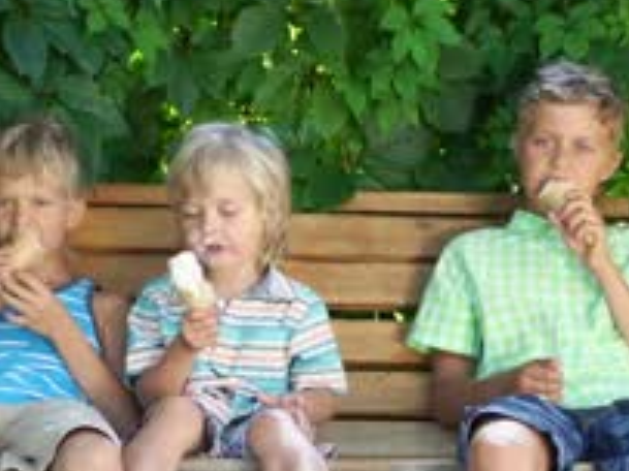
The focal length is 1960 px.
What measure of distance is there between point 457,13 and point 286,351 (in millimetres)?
939

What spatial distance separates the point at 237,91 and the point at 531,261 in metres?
0.73

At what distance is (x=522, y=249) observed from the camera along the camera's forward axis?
4010mm

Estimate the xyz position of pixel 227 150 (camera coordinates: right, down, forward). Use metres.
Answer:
(-0.17, -0.16, 3.80)

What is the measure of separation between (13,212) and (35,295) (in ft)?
0.58

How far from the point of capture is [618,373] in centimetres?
385

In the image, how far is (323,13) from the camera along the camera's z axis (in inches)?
162

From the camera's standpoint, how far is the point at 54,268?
3.99m

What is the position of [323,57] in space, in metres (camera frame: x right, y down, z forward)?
(0.02, -0.37, 4.12)

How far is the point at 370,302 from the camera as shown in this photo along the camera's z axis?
13.6 ft

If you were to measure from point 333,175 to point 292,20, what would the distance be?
1.11 feet

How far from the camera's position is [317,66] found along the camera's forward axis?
4.18 meters

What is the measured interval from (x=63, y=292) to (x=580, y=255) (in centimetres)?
104

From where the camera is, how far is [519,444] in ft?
11.0

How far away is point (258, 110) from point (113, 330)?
0.57 meters

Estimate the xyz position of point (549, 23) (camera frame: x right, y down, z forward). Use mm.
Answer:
(493, -444, 4130)

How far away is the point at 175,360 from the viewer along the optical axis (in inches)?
145

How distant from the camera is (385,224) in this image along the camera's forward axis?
13.7 feet
